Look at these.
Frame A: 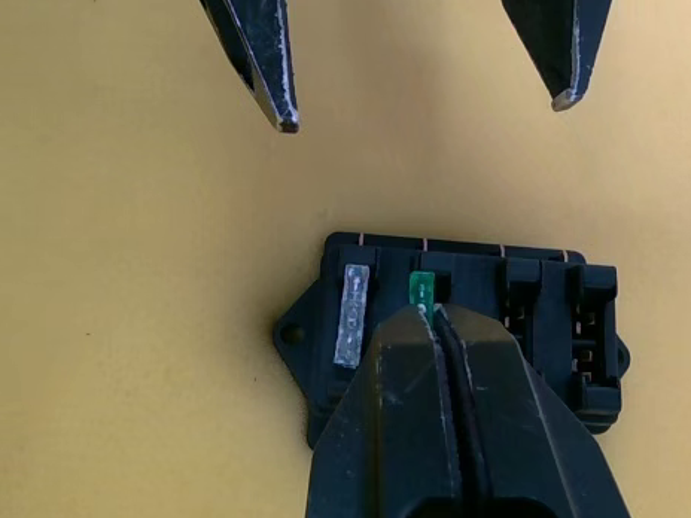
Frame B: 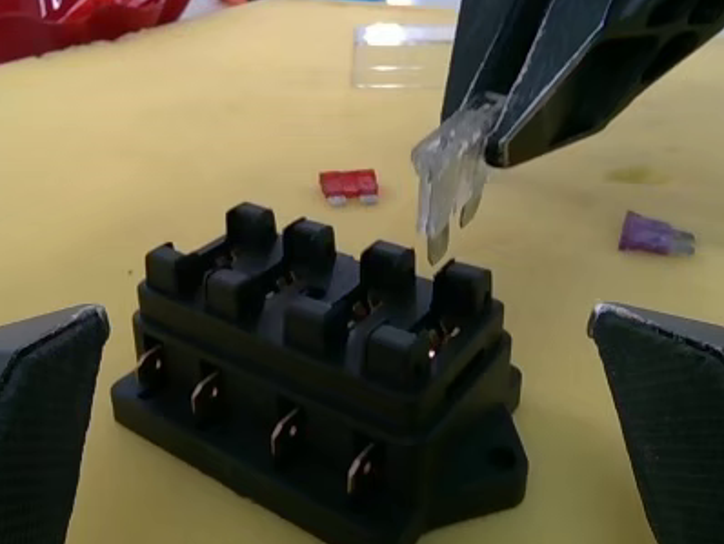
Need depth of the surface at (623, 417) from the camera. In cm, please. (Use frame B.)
The surface at (623, 417) appears at a camera distance of 10.0 cm.

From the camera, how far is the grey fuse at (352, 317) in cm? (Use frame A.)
The grey fuse at (352, 317) has a depth from the camera of 12.2 cm.

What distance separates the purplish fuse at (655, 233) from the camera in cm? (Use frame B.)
The camera is separated from the purplish fuse at (655, 233) by 21.5 cm.

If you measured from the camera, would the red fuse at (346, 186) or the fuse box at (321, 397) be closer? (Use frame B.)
Of the two, the red fuse at (346, 186) and the fuse box at (321, 397), the one nearest the camera is the fuse box.

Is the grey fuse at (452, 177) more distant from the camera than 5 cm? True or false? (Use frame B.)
true

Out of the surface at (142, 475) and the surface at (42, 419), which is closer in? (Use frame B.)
Measured from the camera, the closer of the surface at (142, 475) and the surface at (42, 419) is the surface at (42, 419).

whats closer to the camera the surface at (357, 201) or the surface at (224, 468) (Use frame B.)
The surface at (357, 201) and the surface at (224, 468) differ in depth, and the closer of them is the surface at (224, 468).

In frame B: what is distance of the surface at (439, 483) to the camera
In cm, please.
The camera is separated from the surface at (439, 483) by 12.1 cm.

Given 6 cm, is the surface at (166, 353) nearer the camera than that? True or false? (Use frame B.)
false

